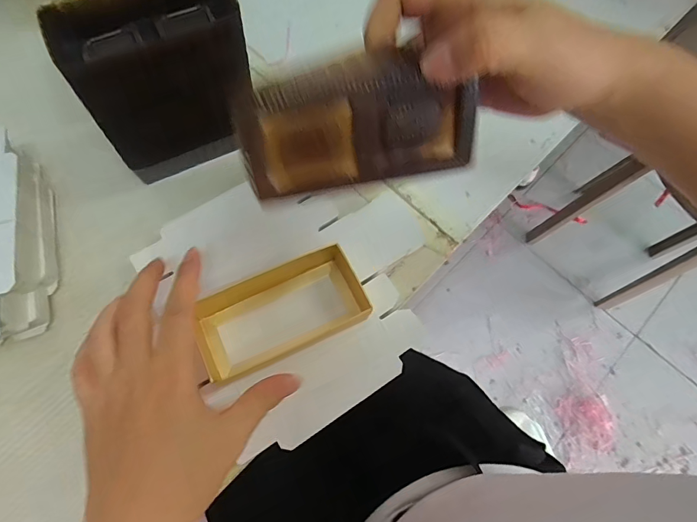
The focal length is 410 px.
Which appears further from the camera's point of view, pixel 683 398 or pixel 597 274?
pixel 597 274

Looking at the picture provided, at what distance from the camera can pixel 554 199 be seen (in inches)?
47.60

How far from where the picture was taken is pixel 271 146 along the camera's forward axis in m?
0.183

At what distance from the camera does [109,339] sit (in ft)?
0.691

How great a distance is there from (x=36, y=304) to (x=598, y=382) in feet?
3.842

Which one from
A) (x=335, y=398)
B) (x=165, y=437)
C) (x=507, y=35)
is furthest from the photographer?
(x=335, y=398)

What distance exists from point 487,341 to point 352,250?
840mm

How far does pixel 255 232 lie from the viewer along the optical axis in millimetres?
322

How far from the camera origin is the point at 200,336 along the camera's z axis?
281mm

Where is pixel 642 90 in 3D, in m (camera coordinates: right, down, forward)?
(0.140, -0.082, 0.207)

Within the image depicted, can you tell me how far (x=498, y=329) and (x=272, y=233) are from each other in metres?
0.891

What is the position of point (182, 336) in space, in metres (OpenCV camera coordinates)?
(-0.090, 0.041, 0.214)

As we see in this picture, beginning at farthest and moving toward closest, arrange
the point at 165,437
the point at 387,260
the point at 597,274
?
1. the point at 597,274
2. the point at 387,260
3. the point at 165,437

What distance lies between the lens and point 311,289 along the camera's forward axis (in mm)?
309

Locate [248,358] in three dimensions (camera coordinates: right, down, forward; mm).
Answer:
(-73, 70, 286)

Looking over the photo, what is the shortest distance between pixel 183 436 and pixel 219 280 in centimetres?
13.8

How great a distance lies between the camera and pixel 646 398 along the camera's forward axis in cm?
105.7

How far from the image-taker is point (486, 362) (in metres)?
1.047

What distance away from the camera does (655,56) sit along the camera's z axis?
0.195 meters

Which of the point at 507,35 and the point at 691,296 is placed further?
the point at 691,296

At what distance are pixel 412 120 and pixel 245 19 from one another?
0.568 metres

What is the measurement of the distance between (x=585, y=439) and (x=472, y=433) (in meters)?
0.715

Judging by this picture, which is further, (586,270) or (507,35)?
(586,270)
